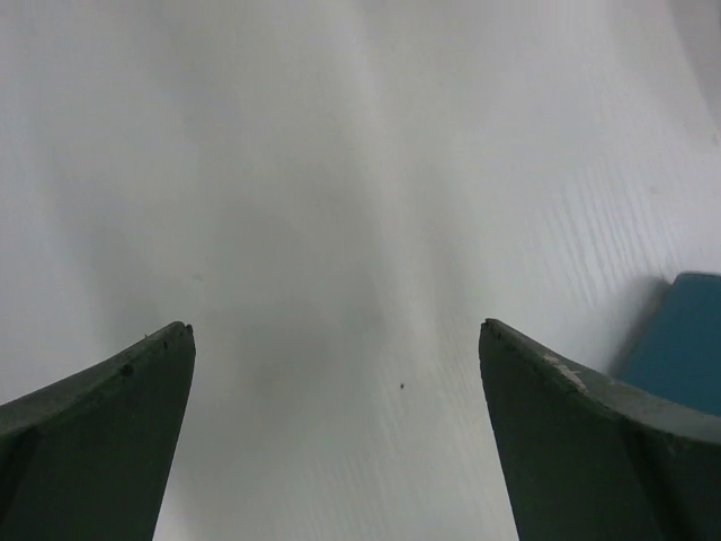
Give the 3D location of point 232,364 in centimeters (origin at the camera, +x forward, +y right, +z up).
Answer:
(18.5, -4.9, -3.6)

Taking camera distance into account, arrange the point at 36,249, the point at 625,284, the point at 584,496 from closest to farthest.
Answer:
the point at 584,496 → the point at 36,249 → the point at 625,284

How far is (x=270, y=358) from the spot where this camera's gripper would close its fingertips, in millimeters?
49

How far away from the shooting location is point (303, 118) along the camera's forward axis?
198 millimetres

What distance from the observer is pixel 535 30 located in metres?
0.221

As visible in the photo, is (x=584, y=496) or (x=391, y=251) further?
(x=391, y=251)

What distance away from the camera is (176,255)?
0.184 m

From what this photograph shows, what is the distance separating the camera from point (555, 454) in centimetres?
9.8

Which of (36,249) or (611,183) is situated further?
(611,183)

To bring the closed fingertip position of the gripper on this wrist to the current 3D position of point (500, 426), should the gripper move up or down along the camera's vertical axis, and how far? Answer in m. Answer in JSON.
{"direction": "down", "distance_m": 0.023}

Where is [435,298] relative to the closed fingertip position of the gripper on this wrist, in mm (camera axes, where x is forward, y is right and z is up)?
(52, 38, 8)

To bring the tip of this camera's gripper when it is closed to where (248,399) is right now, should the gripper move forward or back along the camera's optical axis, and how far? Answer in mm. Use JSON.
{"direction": "forward", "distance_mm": 35}

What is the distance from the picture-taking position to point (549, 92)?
0.219m

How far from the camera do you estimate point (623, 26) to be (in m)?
0.229

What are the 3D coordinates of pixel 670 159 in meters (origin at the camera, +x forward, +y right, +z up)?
(0.227, 0.142, 0.051)

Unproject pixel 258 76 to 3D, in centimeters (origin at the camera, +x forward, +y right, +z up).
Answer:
(19.6, -4.2, 7.9)

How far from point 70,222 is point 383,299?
0.405 ft

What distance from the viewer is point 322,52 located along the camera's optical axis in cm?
20.2

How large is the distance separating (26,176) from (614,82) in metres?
0.252

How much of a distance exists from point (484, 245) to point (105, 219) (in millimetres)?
152

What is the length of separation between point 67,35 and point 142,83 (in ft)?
0.111

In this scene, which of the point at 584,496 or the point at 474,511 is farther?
the point at 474,511

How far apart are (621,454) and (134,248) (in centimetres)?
16.9

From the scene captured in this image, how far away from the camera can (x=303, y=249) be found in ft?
0.634

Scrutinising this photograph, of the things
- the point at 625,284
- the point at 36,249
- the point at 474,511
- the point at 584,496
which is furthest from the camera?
the point at 625,284

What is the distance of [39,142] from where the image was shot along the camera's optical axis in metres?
0.179

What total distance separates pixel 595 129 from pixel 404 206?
0.097 metres
